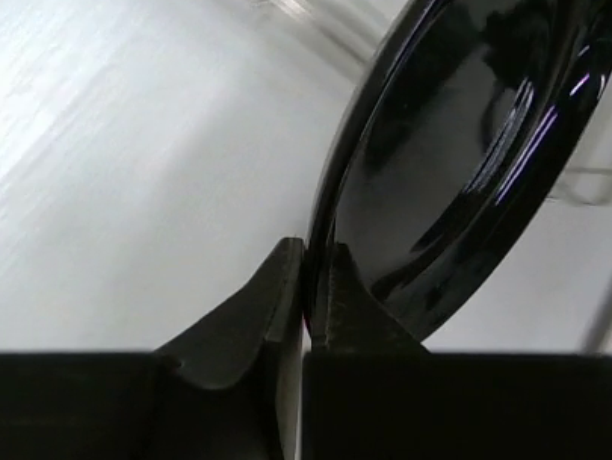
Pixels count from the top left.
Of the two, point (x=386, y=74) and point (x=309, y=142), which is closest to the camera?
point (x=386, y=74)
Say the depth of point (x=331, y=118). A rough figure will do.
38 cm
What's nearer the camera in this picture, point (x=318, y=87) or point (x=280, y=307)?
point (x=280, y=307)
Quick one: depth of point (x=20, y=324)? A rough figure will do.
33 cm
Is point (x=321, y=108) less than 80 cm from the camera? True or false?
true
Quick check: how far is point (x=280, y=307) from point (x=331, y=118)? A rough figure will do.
29 cm
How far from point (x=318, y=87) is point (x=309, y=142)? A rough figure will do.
4 cm
